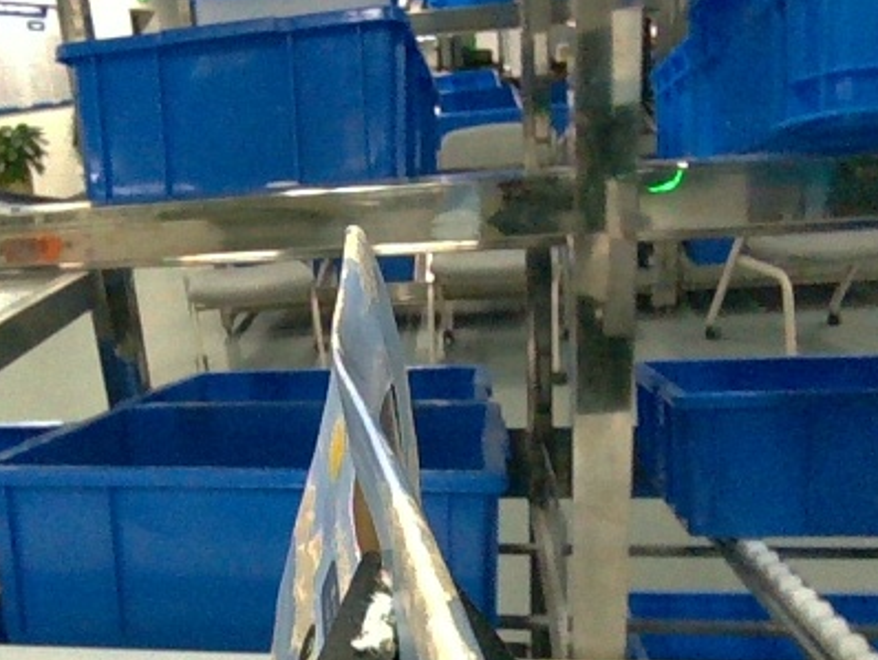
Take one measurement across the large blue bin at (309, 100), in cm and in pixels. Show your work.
Real size ~ 36.5 cm
Opposite edges: (83, 125), (432, 87)
Size in the image = sqrt((432 - 83)**2 + (125 - 87)**2) = 351 px
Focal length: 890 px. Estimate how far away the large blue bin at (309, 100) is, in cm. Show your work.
Distance from the camera = focal length * real size / size in the image = 890 * 36.5 / 351 = 92.5 cm
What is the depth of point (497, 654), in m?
0.078
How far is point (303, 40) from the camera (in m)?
0.845
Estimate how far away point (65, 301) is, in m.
1.316
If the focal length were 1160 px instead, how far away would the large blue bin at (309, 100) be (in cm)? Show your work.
Distance from the camera = focal length * real size / size in the image = 1160 * 36.5 / 351 = 120.6 cm
